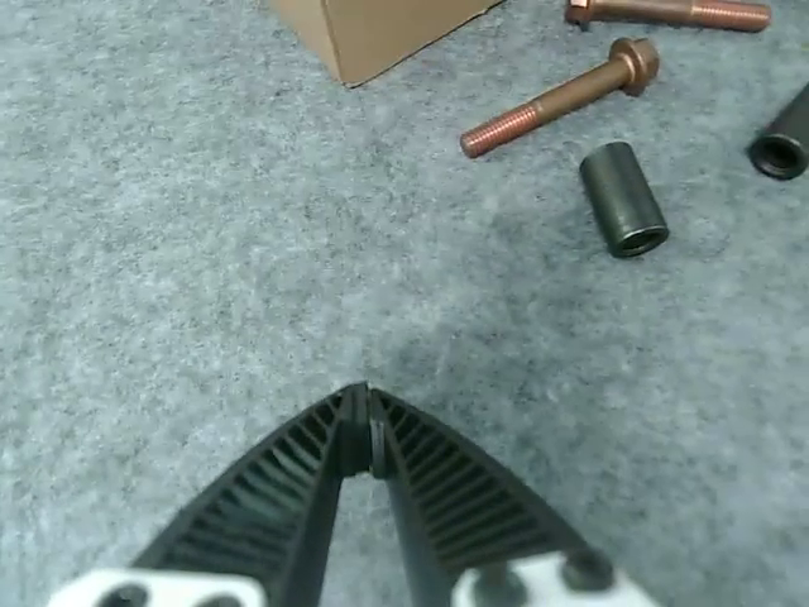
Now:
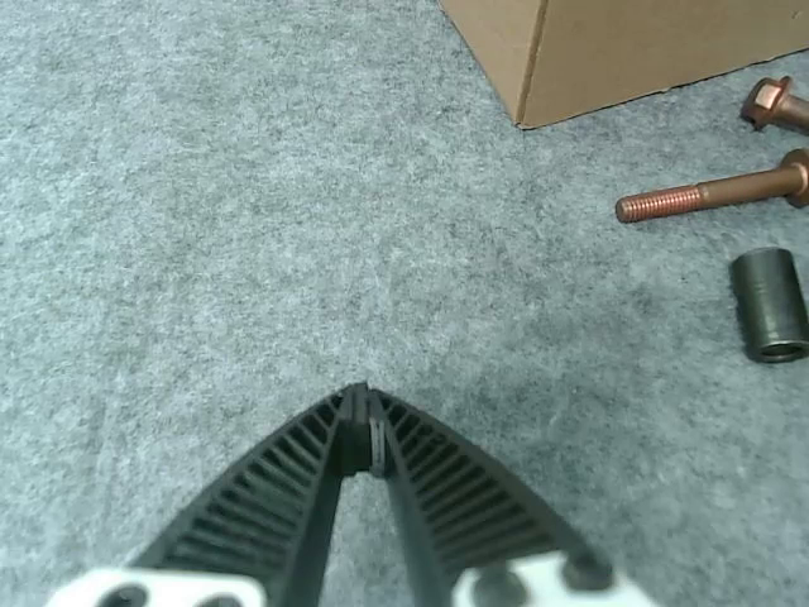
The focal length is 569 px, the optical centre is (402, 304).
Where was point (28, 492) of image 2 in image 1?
out of view
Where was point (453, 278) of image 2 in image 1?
[316, 260]
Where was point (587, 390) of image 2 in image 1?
[467, 332]
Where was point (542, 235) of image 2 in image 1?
[396, 193]
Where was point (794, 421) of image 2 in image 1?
[669, 305]
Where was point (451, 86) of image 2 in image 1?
[279, 68]
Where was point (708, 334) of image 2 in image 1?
[572, 244]
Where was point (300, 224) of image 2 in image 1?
[155, 249]
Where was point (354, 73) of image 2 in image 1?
[180, 82]
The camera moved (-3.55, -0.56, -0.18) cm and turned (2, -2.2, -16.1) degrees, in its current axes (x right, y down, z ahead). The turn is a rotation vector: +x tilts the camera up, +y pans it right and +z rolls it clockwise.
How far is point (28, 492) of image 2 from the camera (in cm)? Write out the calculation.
Same point in image 1: out of view, so can't triangulate
Depth ≈ 17.0 cm
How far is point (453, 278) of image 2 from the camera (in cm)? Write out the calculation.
Same point in image 1: (316, 260)
Lens distortion: small
With the camera's turn undone = (316, 260) rotated by (-2, 2.2, 16.1) degrees = (351, 261)
Shift in x = 351 - 453 = -102 px
Pixels from centre = 351 - 402 = -51 px
Depth = (focal length * move right - pixels from centre * move ahead) / shift = (569 * (-3.55) - (-51) * (-0.18)) / (-102) = (-2019.95 - 9.18) / (-102) = -2029.13 / (-102) = 19.9 cm
